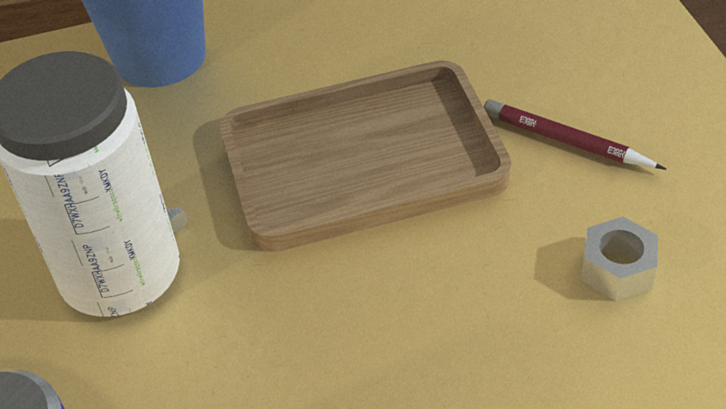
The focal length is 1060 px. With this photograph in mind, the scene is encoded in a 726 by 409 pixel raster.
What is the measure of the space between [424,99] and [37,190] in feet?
0.904

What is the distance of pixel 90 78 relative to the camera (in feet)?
1.686

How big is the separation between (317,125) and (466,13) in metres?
0.152

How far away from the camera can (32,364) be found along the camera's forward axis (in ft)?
1.885

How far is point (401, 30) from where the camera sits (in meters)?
0.744

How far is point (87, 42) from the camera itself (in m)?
0.755

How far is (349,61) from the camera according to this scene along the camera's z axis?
0.725m

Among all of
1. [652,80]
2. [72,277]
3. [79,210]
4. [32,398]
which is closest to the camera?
[32,398]

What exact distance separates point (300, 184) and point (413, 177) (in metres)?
0.070

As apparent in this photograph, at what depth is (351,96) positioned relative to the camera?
693 mm

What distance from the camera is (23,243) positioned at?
0.633 m

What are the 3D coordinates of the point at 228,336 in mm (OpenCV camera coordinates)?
(-74, 72, 579)

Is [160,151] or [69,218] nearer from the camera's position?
[69,218]

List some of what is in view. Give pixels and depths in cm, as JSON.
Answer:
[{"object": "pen", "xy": [567, 135], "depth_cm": 65.3}, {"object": "jar", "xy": [87, 182], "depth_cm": 50.8}, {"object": "tray", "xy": [362, 154], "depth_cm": 66.1}, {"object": "nut", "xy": [625, 243], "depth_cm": 59.4}]

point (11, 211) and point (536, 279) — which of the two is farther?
point (11, 211)

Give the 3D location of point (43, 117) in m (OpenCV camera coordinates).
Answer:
(-0.151, -0.041, 0.497)

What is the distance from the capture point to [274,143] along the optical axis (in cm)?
67.2

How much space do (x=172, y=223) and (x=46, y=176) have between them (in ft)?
0.429
